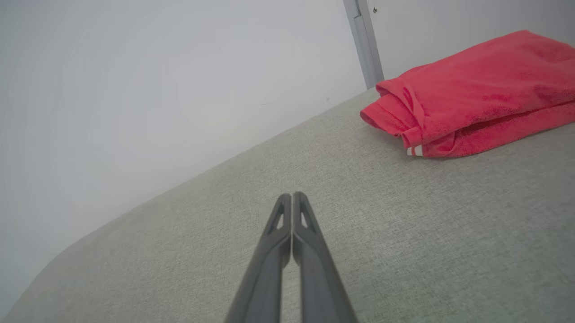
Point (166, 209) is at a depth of 38.5 centimetres.
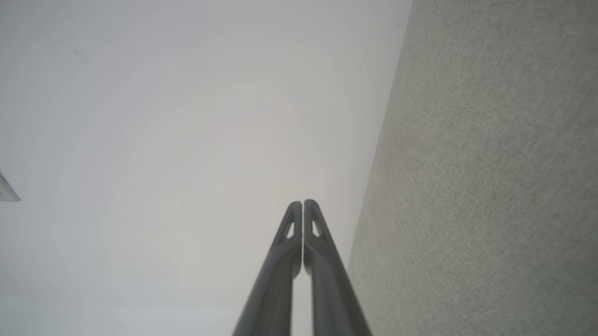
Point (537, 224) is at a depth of 12.5 centimetres.
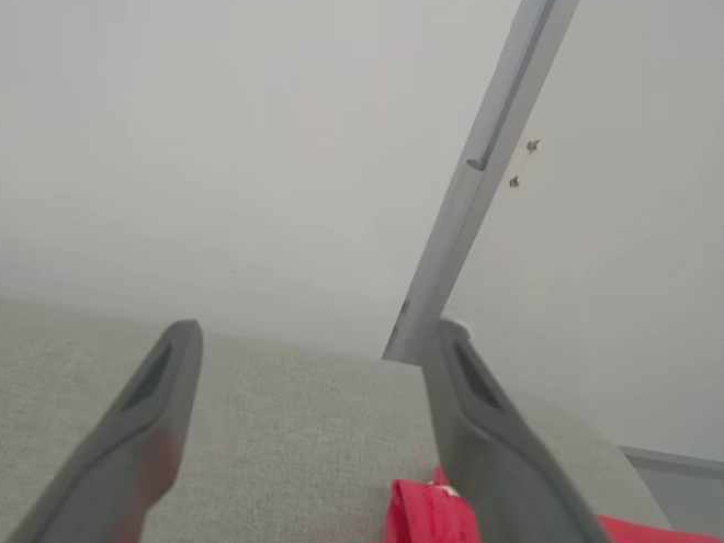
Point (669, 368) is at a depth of 75.9 centimetres.
